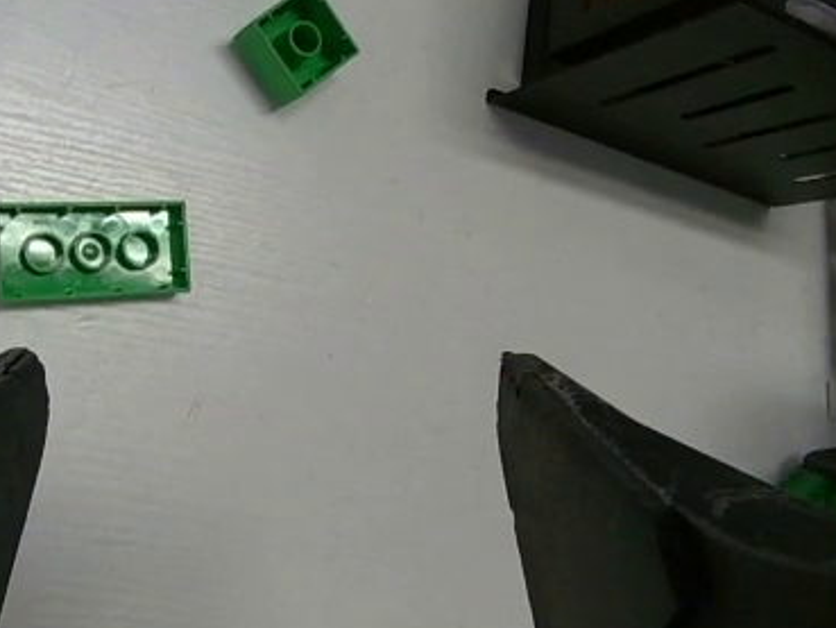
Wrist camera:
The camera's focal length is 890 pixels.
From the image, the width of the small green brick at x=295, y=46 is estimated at 3.7 centimeters.
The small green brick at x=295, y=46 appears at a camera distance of 32.1 centimeters.
